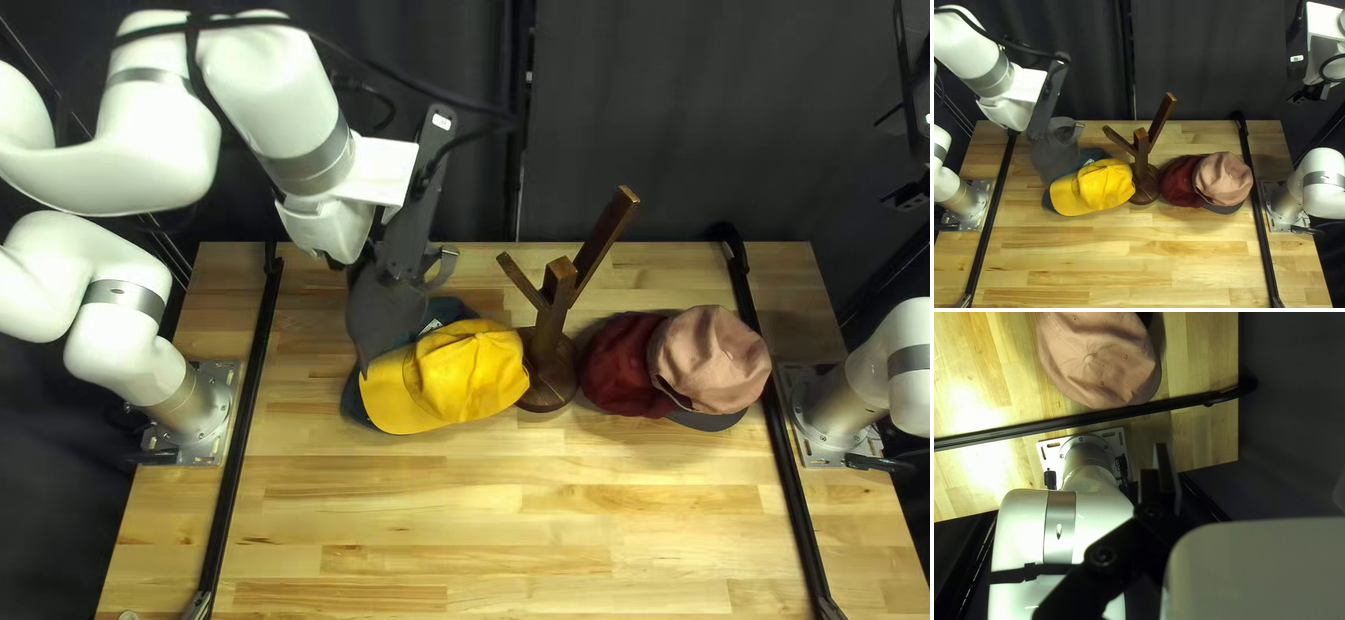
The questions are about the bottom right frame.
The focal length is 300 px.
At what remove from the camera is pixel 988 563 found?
1124 mm

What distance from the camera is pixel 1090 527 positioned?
0.369 meters

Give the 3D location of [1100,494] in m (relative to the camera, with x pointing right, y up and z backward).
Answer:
(-0.050, -0.036, -0.387)

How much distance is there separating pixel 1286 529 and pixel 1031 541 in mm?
333

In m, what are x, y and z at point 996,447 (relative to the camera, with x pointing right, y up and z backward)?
(-0.300, 0.037, -0.619)

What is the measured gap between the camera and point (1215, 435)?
712 mm

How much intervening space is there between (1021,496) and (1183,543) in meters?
0.325

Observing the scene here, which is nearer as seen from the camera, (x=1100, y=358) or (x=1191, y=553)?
(x=1191, y=553)

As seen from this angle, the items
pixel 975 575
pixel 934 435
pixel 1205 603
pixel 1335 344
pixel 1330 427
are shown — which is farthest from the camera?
pixel 975 575

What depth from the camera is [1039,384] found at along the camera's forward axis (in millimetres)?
593

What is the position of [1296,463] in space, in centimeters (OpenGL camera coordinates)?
(28.9, 0.3, -57.2)

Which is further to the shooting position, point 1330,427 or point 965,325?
point 965,325

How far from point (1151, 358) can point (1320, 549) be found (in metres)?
0.473

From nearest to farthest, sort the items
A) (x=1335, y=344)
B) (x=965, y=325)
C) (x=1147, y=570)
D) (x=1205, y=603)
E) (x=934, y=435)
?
(x=1205, y=603), (x=1147, y=570), (x=1335, y=344), (x=965, y=325), (x=934, y=435)

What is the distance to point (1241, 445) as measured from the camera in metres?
0.754

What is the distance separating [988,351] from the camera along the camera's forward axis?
55.5 centimetres

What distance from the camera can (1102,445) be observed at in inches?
23.93

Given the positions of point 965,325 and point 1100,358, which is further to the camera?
point 965,325

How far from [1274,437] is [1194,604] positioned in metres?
0.622

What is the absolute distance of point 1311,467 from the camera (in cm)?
53.6

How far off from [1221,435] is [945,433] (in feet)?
1.954

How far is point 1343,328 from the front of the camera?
42.2cm

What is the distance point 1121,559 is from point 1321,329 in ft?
1.666
